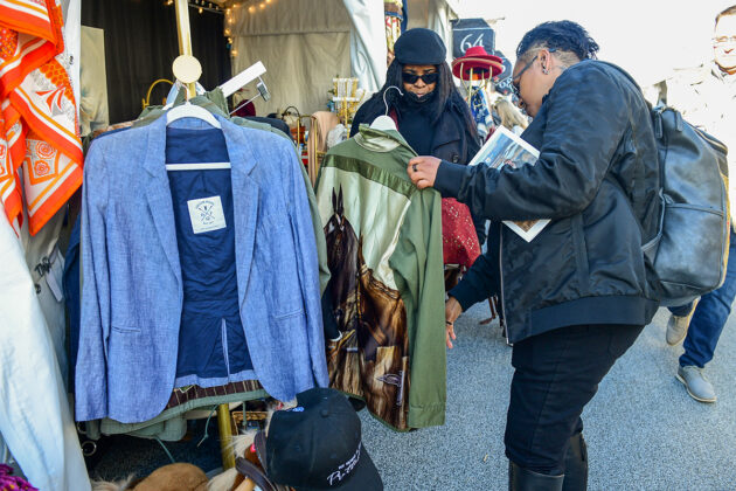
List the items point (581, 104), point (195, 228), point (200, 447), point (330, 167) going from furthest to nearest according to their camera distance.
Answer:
point (200, 447)
point (330, 167)
point (195, 228)
point (581, 104)

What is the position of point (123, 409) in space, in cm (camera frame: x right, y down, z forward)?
(-72, 48, 145)

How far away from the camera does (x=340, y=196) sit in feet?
6.28

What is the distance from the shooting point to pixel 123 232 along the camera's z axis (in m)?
1.42

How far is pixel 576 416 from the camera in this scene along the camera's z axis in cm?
140

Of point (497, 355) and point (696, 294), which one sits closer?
point (696, 294)

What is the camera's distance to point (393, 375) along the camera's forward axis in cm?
187

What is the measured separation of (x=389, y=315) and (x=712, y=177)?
1091mm

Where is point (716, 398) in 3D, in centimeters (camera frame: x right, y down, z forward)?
(206, 90, 292)

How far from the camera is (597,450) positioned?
2.42 metres

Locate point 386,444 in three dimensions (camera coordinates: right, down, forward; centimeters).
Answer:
(9, 98, 244)

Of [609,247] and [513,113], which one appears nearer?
[609,247]

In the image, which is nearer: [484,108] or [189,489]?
[189,489]

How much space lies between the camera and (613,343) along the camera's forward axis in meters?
1.34

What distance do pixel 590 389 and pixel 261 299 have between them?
1.00 m

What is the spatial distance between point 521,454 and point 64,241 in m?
1.67

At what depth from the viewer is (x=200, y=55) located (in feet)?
19.4

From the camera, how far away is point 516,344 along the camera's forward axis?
4.79 ft

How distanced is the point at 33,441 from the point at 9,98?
0.91m

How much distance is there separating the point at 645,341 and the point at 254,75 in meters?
3.39

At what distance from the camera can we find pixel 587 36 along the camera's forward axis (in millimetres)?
1433

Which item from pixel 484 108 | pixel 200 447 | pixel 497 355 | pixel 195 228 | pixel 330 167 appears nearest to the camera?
pixel 195 228

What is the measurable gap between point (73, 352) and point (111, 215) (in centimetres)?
45
